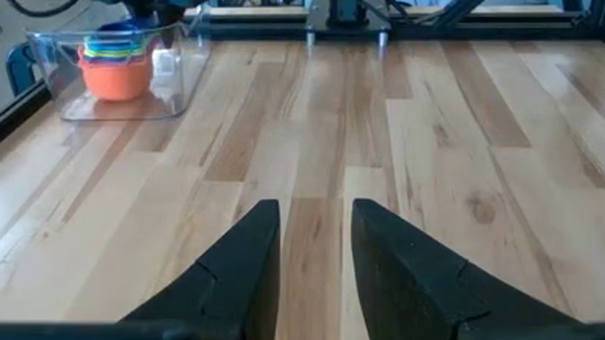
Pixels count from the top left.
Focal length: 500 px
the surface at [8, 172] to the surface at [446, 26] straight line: 60.5 cm
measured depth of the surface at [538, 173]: 44.4 cm
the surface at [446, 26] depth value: 73.3 cm
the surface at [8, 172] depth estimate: 46.0 cm
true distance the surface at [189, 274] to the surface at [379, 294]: 3.4 cm
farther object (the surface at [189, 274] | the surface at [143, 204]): the surface at [143, 204]
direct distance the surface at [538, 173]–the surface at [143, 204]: 34.3 cm
